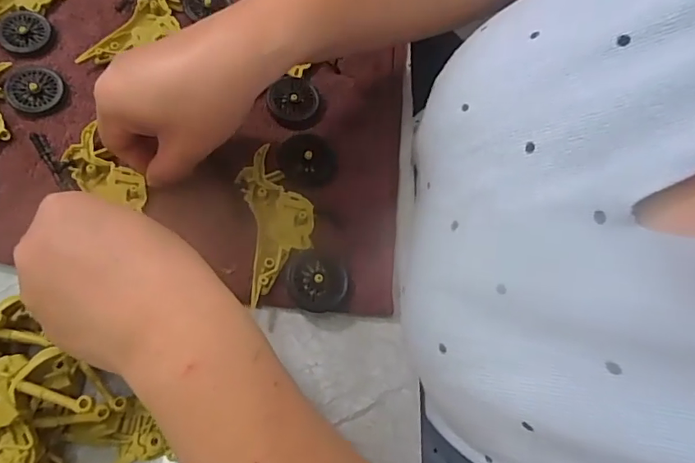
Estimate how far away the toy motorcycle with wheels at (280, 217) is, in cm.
31.4
